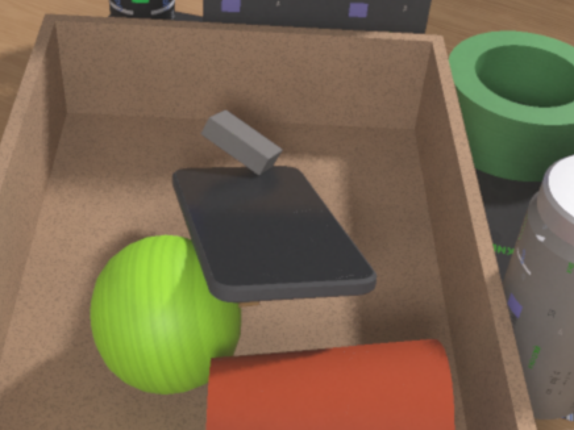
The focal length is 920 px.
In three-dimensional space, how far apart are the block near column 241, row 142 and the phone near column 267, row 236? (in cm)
9.4
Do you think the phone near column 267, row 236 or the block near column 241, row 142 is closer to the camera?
phone
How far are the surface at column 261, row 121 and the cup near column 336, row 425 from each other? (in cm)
31.1
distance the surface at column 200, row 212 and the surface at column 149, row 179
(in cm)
13.6
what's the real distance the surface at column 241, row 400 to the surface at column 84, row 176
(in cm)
25.6
